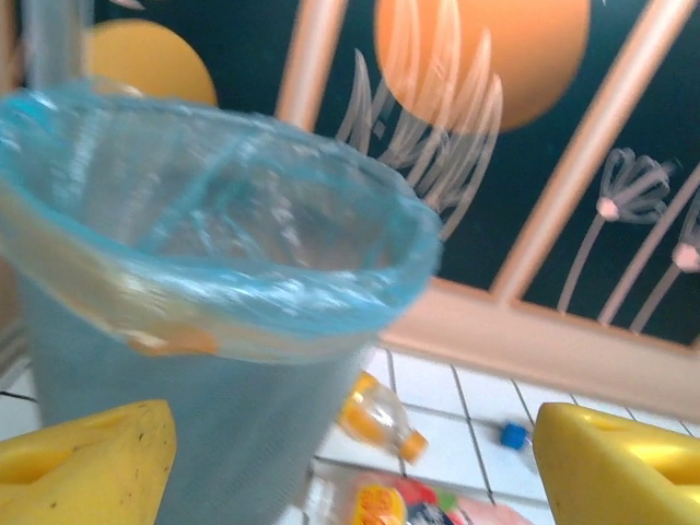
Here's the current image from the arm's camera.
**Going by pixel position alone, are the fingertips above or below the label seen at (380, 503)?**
In the image, the fingertips are above the label seen at (380, 503).

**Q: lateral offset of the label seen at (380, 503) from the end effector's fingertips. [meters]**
Close to 0.024m to the right.

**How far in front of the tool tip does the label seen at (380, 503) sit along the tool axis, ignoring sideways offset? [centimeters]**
15.6cm along the approach axis.

